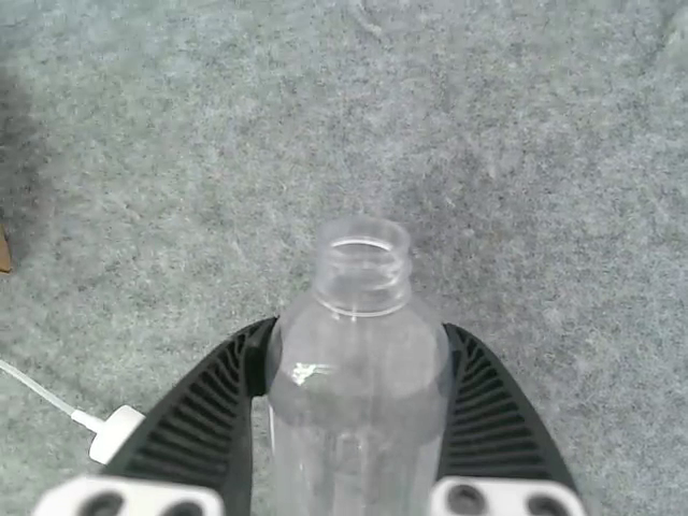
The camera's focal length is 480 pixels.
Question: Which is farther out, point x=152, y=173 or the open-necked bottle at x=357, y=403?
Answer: Probably point x=152, y=173.

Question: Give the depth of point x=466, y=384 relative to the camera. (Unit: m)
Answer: Looks like 0.107 m.

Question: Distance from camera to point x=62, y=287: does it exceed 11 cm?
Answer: Yes

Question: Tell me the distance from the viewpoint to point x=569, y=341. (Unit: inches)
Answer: Around 8.7 in.

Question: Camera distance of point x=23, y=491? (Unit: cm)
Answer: The depth is 20.6 cm.

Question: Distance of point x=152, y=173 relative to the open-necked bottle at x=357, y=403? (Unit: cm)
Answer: Looks like 17.8 cm.

